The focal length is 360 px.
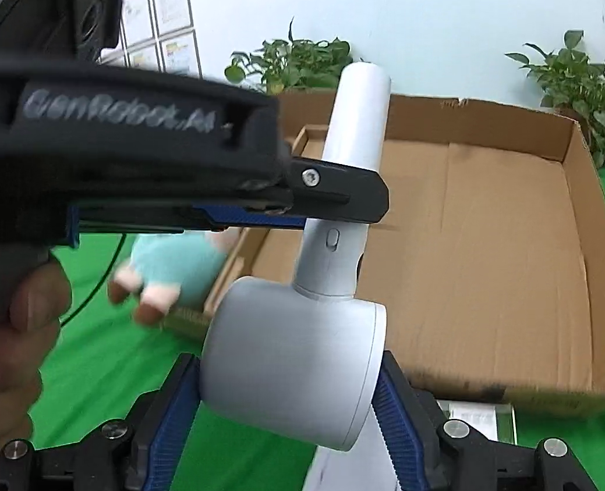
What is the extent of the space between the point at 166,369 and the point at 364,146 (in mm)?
271

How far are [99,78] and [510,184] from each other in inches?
17.43

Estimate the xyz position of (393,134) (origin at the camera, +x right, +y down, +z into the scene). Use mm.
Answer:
(126, -155, 470)

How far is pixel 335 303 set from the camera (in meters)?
0.12

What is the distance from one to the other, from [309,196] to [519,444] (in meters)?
0.25

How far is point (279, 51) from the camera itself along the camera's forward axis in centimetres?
111.4

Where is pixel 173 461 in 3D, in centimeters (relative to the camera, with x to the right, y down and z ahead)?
(-3.3, 5.6, 7.6)

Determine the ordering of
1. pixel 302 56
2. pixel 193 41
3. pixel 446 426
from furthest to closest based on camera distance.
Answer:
pixel 193 41 > pixel 302 56 > pixel 446 426

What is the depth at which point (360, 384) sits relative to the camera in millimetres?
100

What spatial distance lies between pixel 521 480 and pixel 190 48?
5.711 feet

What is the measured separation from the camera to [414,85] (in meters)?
1.13

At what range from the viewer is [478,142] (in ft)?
1.40

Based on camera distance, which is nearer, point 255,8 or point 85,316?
point 85,316

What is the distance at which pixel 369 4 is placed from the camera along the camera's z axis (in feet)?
3.37

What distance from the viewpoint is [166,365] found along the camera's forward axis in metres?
0.30

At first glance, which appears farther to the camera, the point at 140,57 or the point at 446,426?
the point at 140,57

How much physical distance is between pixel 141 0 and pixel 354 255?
6.268ft

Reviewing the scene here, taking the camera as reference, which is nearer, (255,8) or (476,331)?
(476,331)

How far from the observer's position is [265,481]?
208 millimetres

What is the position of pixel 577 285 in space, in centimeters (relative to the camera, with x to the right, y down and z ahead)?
(27.4, 3.5, 27.7)

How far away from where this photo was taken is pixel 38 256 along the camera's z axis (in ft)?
0.25

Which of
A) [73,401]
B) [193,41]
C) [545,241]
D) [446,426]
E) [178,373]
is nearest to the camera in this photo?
[446,426]

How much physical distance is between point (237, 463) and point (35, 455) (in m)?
0.20
